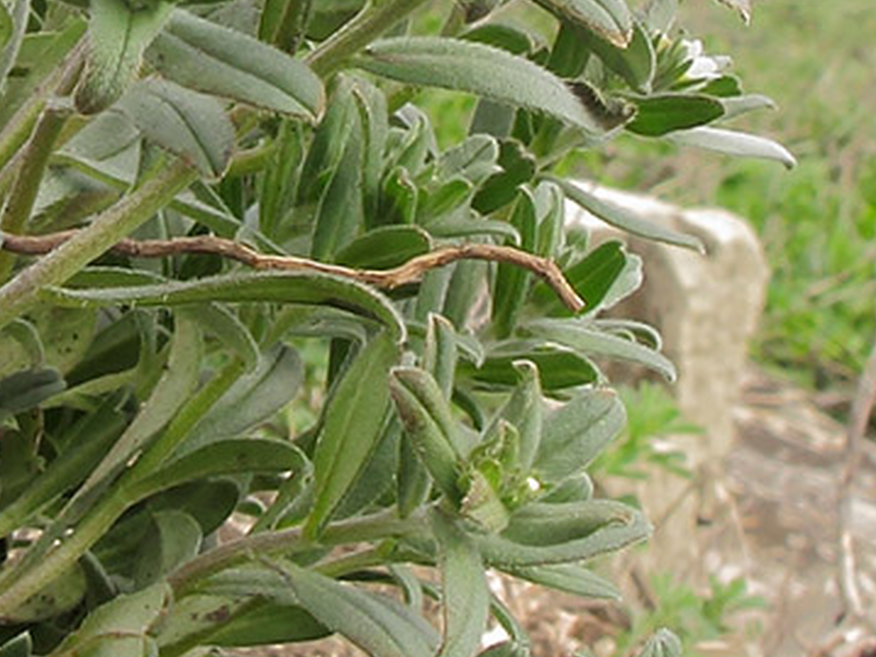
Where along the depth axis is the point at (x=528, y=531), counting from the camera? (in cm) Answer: 47.4
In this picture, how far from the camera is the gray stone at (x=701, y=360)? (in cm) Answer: 79.5
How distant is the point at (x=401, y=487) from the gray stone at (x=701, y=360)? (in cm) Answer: 32.6
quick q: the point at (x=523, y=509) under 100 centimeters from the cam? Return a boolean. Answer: True
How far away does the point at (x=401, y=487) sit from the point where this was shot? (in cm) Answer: 48.6
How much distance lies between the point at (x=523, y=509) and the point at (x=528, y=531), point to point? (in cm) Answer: 0.3
